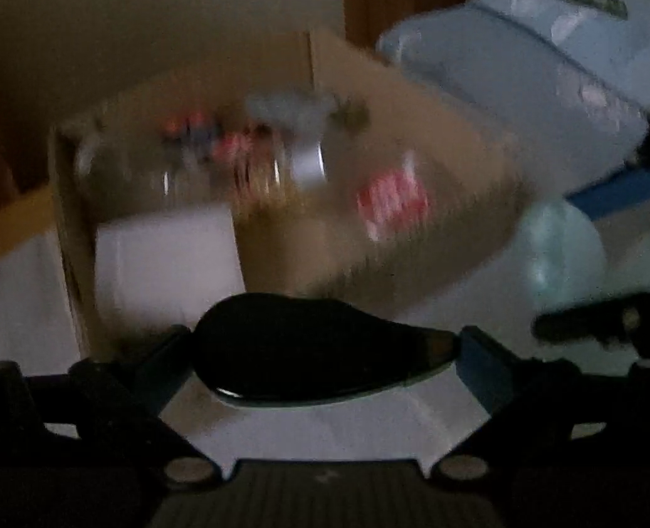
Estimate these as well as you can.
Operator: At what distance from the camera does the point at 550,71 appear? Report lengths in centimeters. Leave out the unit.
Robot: 63.0
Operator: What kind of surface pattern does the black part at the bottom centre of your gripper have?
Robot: Fine vertical ridges
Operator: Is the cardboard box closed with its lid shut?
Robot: No, it's open.
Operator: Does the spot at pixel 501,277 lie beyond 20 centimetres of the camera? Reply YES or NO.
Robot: YES.
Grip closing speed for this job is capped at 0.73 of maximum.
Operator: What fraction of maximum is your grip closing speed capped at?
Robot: My grip closing speed is capped at 0.73 of maximum.
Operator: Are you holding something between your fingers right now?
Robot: Yes, a dark, glossy object is held between my fingers.
